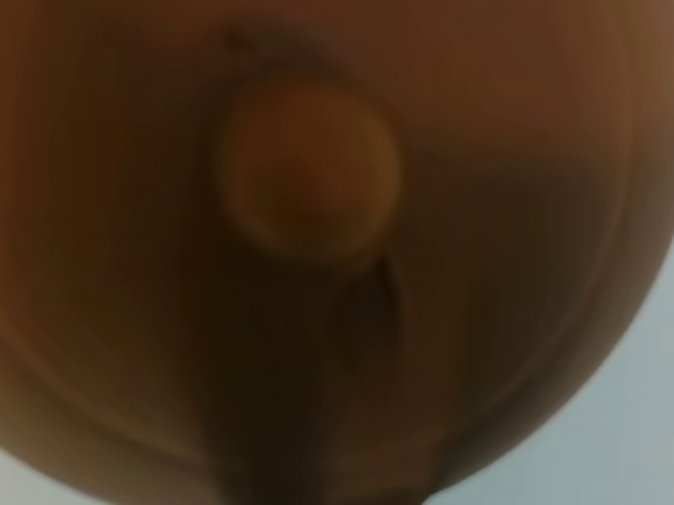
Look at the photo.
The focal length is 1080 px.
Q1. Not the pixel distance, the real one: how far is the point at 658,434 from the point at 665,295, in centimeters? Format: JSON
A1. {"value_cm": 7.2}

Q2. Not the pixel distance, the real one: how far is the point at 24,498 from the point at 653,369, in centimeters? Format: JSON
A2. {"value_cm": 28.6}

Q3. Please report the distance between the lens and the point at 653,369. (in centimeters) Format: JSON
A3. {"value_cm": 50.4}

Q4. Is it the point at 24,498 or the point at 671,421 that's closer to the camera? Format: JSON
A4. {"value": "point at 24,498"}

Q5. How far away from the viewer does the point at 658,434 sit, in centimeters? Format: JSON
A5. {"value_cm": 51.6}

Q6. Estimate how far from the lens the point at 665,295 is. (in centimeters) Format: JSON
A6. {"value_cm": 49.0}

